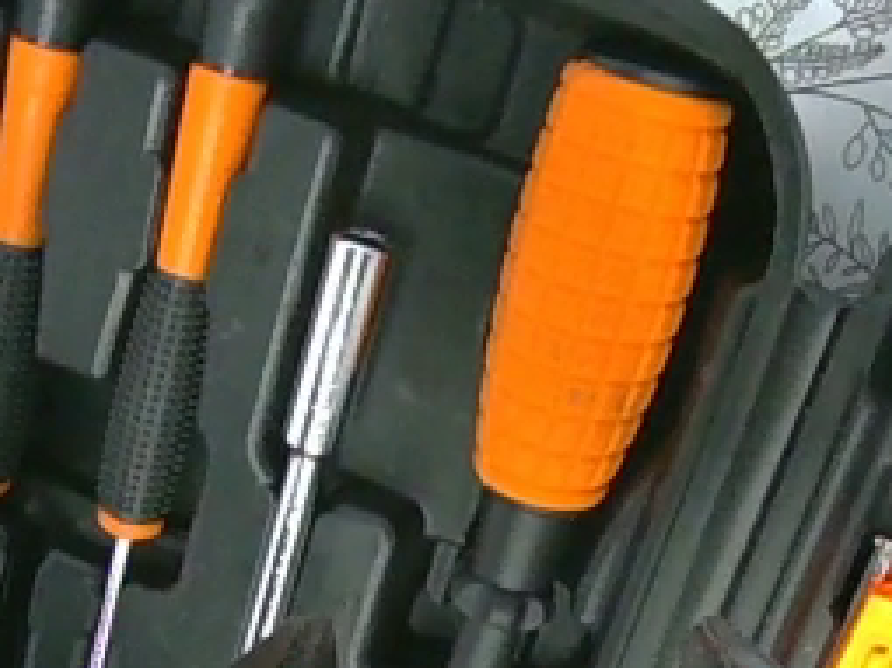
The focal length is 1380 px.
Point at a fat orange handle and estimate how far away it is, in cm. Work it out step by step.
Position in the image: (610, 232)
Edges: (528, 506), (655, 80)
Size in pixels = √((655 − 528)² + (506 − 80)²) = 445 px
Actual size ≈ 6.1 cm
Distance from the camera = focal length × actual size / size in pixels = 1380 × 6.1 / 445 = 18.9 cm
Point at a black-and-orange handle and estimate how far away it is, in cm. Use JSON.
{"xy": [243, 22], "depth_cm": 19.5}
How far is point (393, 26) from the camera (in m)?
0.209
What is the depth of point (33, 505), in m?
0.240
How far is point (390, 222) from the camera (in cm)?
20.8
